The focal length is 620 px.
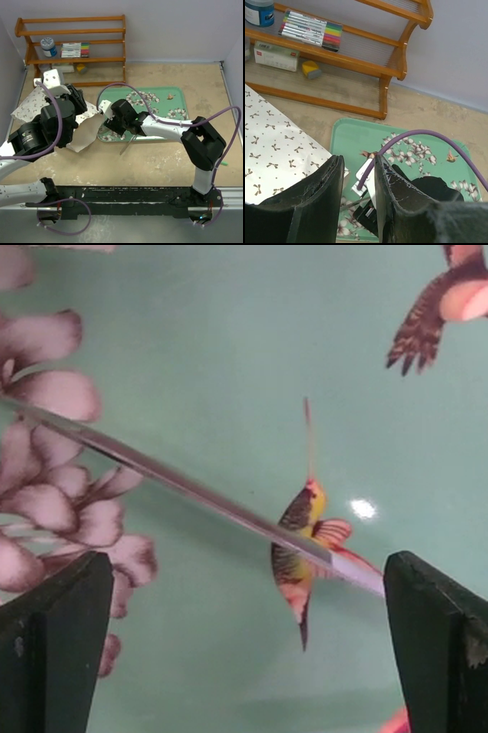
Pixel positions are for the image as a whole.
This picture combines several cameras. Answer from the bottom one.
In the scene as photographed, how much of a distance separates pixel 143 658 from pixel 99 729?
27 mm

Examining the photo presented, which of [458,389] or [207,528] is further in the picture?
[458,389]

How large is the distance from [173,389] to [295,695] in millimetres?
115

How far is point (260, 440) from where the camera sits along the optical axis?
0.647 ft

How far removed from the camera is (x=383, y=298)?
0.664ft

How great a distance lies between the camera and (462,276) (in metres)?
0.210

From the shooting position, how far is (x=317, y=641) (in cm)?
21.8

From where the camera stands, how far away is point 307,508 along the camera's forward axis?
0.679 feet

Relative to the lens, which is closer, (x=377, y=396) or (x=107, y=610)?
(x=107, y=610)

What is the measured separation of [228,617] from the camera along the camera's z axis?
20.5 centimetres

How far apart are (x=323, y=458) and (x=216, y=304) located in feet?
0.197

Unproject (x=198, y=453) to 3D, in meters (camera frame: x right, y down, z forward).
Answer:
(-0.014, -0.011, 0.191)

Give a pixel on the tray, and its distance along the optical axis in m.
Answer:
[280, 319], 0.192 m

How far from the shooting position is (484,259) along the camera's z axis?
21.2cm

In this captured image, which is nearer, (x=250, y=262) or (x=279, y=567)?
(x=250, y=262)

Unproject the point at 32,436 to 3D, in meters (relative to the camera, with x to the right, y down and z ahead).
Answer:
(-0.059, -0.015, 0.174)

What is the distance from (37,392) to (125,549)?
0.053m

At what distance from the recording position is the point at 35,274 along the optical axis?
0.548ft
